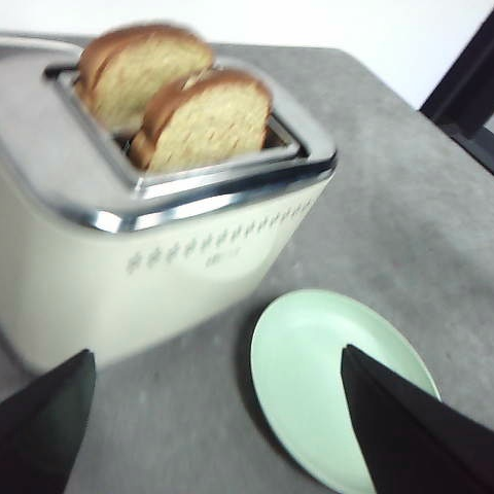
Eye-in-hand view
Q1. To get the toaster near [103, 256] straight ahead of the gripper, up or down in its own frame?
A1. Down

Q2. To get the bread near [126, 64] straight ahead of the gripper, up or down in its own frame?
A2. Up

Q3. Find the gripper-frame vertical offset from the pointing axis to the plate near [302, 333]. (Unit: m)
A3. Down: 0.185 meters

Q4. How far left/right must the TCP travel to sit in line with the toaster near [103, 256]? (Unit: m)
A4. Left: 0.065 meters

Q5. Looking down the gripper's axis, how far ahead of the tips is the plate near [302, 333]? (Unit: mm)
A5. 321 millimeters

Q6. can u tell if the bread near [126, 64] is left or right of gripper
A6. Left

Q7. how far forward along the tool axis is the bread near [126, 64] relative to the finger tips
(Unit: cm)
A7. 21.8 centimeters

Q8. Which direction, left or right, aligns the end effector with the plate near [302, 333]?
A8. Right

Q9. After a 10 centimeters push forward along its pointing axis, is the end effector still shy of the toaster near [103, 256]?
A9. Yes

